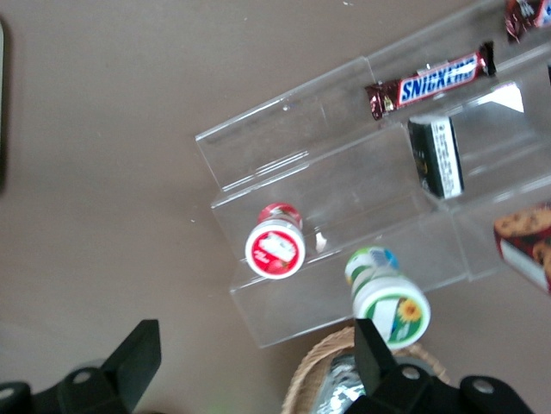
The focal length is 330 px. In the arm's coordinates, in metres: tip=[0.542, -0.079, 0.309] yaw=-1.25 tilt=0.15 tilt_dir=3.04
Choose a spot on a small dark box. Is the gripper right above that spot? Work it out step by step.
Small dark box: at (436, 158)
Where the gripper would land: (280, 220)
Offset right in the image ≈ 0.144 m
Offset up in the image ≈ 0.052 m
Image right, in the arm's axes = (cos(yaw), sin(yaw)) = (cos(-1.25), sin(-1.25)) = (0.315, -0.949)
Image up, in the arm's axes = (-sin(yaw), cos(yaw)) = (0.949, 0.315)
Move = offset right × image right + offset up × image up = 0.144 × (0.315, -0.949) + 0.052 × (0.949, 0.315) = (0.095, -0.120) m
Goal = tip + move = (0.542, -0.079) + (0.095, -0.120) = (0.637, -0.199) m
Distance to move = √(0.095² + (-0.120)²) = 0.153 m
Lined up (within 0.02 m)? 0.153 ≥ 0.02, so no
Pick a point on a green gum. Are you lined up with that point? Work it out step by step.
Green gum: at (389, 306)
Where the gripper would land: (280, 220)
Offset right in the image ≈ 0.086 m
Offset up in the image ≈ -0.046 m
Image right, in the arm's axes = (cos(yaw), sin(yaw)) = (cos(-1.25), sin(-1.25)) = (0.315, -0.949)
Image up, in the arm's axes = (-sin(yaw), cos(yaw)) = (0.949, 0.315)
Move = offset right × image right + offset up × image up = 0.086 × (0.315, -0.949) + (-0.046) × (0.949, 0.315) = (-0.017, -0.096) m
Goal = tip + move = (0.542, -0.079) + (-0.017, -0.096) = (0.525, -0.175) m
Distance to move = √((-0.017)² + (-0.096)²) = 0.097 m
Lined up (within 0.02 m)? 0.097 ≥ 0.02, so no
